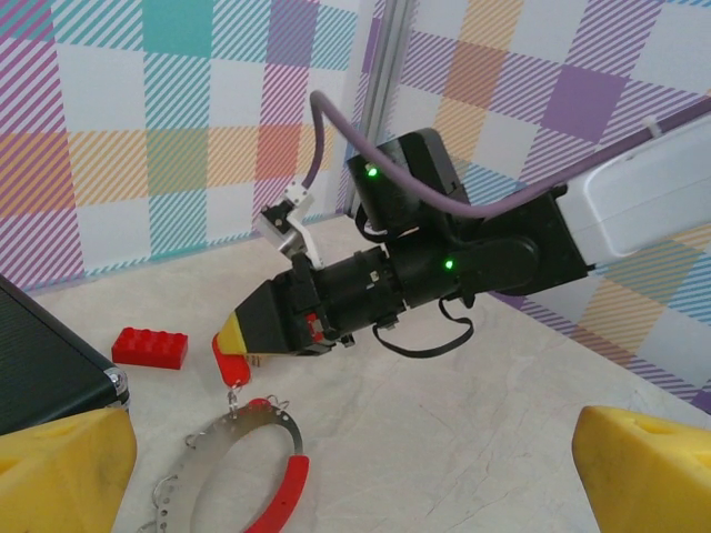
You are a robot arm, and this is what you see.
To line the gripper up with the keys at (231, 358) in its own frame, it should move 9.6 cm left and 14.9 cm down.
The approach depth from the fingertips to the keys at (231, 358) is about 21.9 cm.
